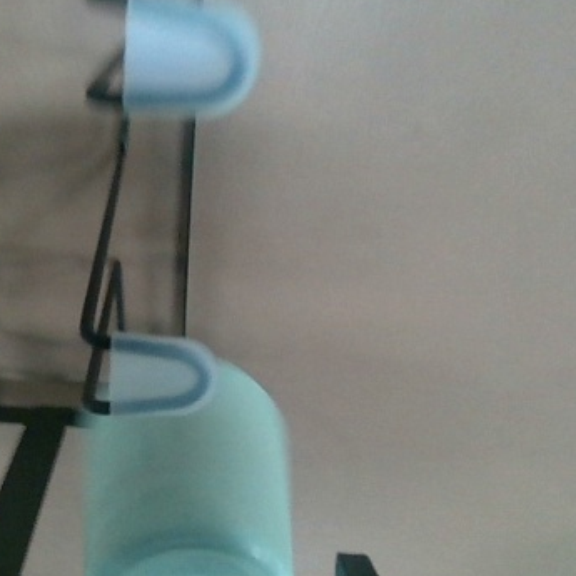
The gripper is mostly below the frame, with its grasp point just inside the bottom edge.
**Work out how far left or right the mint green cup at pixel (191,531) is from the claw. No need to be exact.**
Right 11 mm.

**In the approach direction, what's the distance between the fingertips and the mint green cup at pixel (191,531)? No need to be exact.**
Approx. 40 mm.

